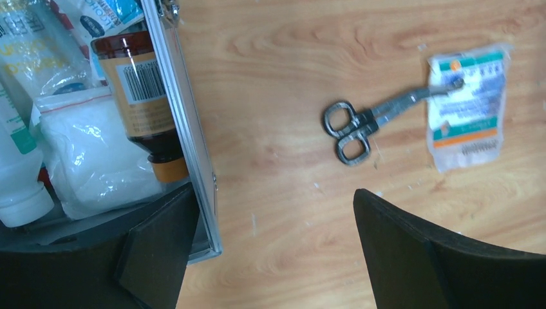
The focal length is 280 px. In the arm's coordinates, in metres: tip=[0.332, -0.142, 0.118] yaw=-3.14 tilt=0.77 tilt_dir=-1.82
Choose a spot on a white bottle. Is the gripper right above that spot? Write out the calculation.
White bottle: at (25, 199)
Spot straight below the gripper: (250, 162)
Offset right in the image: about -0.144 m
Offset up in the image: about -0.011 m
Image right, in the arm's axes = (cos(yaw), sin(yaw)) = (cos(-3.14), sin(-3.14)) = (-1.000, -0.002)
Image up, in the arm's axes = (-sin(yaw), cos(yaw)) = (0.002, -1.000)
Move = offset right * image right + offset up * image up = -0.144 * (-1.000, -0.002) + (-0.011) * (0.002, -1.000) = (0.144, 0.011) m
Target = tip + move = (0.332, -0.142) + (0.144, 0.011) = (0.476, -0.131) m
Distance to move = sqrt(0.144^2 + 0.011^2) = 0.144 m
Lined up (within 0.02 m)? 0.144 >= 0.02, so no
